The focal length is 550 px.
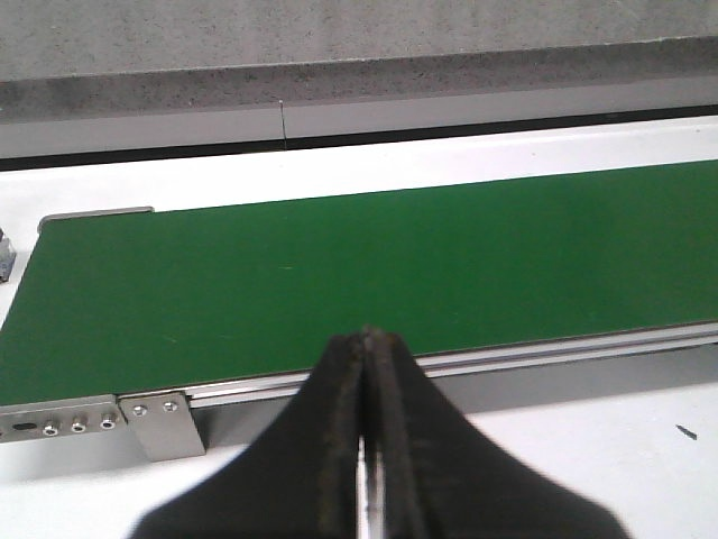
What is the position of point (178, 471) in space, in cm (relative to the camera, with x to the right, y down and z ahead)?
(-10.9, 13.6, 33.3)

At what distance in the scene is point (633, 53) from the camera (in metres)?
0.546

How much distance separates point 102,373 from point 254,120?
1.048 feet

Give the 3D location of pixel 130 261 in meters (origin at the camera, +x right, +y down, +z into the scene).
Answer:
(-0.151, 0.011, 0.365)

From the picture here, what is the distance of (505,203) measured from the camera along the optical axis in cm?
40.5

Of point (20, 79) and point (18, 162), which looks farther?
point (18, 162)

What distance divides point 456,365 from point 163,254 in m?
0.204

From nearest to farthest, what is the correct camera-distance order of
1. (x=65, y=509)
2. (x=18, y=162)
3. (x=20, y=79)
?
(x=65, y=509) → (x=20, y=79) → (x=18, y=162)

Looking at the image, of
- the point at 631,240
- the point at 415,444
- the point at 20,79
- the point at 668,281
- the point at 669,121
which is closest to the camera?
the point at 415,444

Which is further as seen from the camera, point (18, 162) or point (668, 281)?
point (18, 162)

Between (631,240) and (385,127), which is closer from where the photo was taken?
(631,240)

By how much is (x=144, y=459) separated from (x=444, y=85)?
1.358 ft

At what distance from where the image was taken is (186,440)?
0.325 meters

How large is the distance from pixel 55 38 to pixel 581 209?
51.0 centimetres

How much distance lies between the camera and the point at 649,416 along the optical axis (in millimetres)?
357

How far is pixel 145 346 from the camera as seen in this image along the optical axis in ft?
1.034

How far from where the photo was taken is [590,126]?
60.7cm

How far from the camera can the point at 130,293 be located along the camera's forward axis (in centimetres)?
34.5

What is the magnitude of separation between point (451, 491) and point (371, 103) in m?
0.520

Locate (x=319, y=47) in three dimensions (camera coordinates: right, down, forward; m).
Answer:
(-0.039, -0.188, 0.529)

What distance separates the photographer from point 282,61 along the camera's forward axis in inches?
20.08

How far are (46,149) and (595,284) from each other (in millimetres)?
514

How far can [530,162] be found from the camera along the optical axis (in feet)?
1.828
